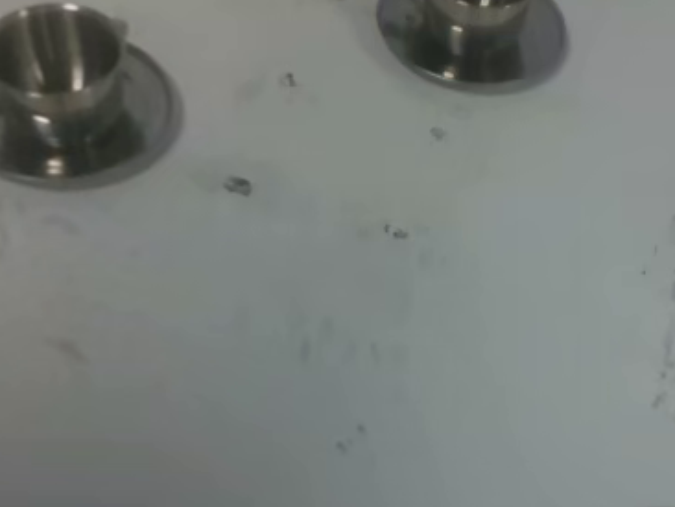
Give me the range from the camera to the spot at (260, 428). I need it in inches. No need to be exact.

Approximately 16 inches

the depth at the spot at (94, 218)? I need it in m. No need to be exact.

Approximately 0.46 metres

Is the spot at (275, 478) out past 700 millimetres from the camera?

No

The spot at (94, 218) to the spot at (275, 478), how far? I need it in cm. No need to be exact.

Approximately 14 centimetres

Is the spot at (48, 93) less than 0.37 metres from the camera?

No

